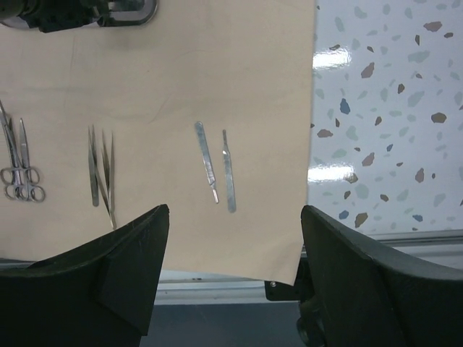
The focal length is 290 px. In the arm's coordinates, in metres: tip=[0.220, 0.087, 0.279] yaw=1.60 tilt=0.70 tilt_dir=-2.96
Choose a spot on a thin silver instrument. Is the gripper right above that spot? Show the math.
Thin silver instrument: at (198, 126)
Going straight down, the gripper lands at: (260, 156)
Gap right in the image: about -0.089 m
Gap up in the image: about 0.043 m
Image right, in the arm's axes = (cos(yaw), sin(yaw)) = (cos(1.60), sin(1.60)) = (-0.029, 1.000)
Image up, in the arm's axes = (-sin(yaw), cos(yaw)) = (-1.000, -0.029)
Move = gap right * image right + gap up * image up = -0.089 * (-0.029, 1.000) + 0.043 * (-1.000, -0.029) = (-0.040, -0.090) m
Target = tip + move = (0.220, 0.087) + (-0.040, -0.090) = (0.180, -0.003) m
Distance to move = sqrt((-0.040)^2 + (-0.090)^2) = 0.098 m
Lined up (within 0.02 m)? 0.098 >= 0.02, so no
